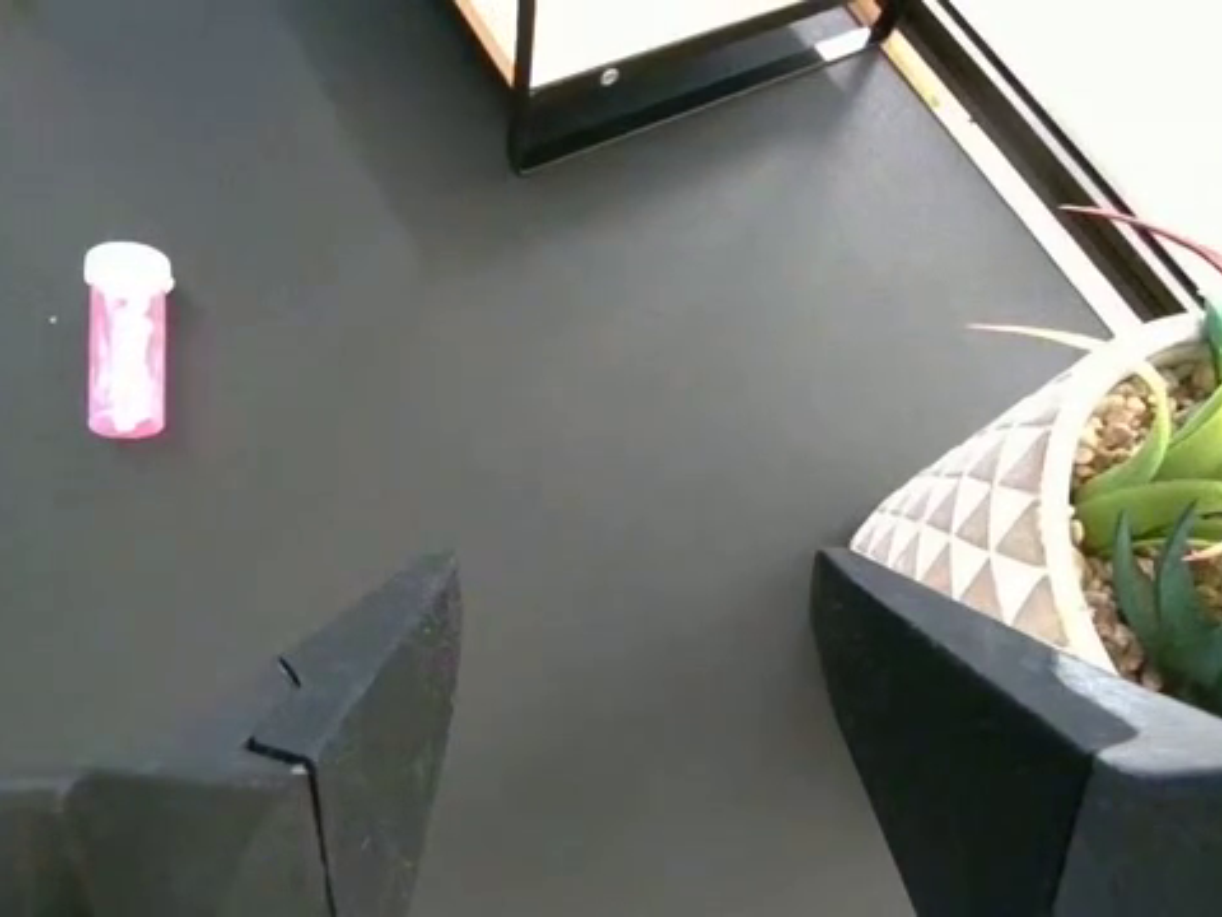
Prompt: Quick question, how long is the pink bottle?
Response: 6.7 cm

Prompt: What's nearer the camera in this picture, the pink bottle or the plant pot near (966, 531)?
Response: the plant pot

